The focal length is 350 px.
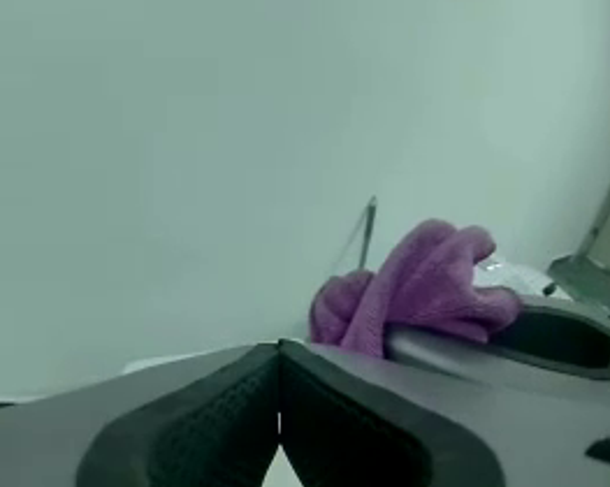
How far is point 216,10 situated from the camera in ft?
1.747

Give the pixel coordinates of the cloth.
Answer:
(416, 286)

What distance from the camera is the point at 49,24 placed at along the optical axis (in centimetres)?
40.1

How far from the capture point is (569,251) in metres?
3.025

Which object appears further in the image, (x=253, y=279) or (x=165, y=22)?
(x=253, y=279)

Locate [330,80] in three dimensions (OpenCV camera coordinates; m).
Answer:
(0.064, -0.368, 0.741)

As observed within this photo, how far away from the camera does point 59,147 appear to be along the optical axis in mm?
520

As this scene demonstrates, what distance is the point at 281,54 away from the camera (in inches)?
25.46

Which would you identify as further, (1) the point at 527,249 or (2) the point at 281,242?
(1) the point at 527,249

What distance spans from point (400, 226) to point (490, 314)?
1085 millimetres

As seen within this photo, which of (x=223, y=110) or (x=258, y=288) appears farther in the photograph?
(x=258, y=288)

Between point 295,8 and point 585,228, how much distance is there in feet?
12.180

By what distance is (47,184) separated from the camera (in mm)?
544

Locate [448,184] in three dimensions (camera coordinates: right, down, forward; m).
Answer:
(0.519, -0.200, 1.222)

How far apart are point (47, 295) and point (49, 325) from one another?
0.094 meters

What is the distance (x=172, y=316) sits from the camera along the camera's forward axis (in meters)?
0.882

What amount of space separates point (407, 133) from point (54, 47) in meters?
0.887

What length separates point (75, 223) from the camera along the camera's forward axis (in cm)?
61.5
